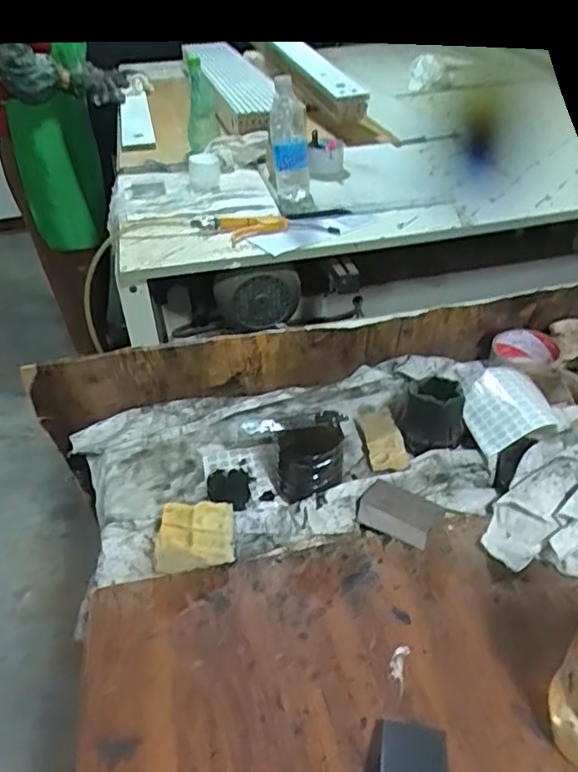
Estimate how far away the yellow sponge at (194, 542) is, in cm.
54.8
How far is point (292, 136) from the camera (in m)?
1.014
